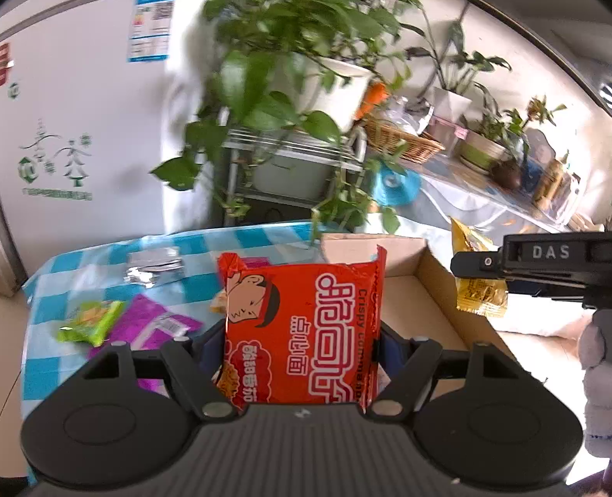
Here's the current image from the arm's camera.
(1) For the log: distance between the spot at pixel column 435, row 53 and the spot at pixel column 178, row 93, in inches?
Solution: About 27 inches.
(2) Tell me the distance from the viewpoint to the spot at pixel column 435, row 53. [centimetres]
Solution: About 61 centimetres.
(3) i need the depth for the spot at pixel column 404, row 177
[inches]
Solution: About 21 inches.
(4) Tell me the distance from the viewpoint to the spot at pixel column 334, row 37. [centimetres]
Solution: About 32 centimetres.
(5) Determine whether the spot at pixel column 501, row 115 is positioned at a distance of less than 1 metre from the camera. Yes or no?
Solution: Yes.
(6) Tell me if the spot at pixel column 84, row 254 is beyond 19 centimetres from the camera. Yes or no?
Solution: Yes.
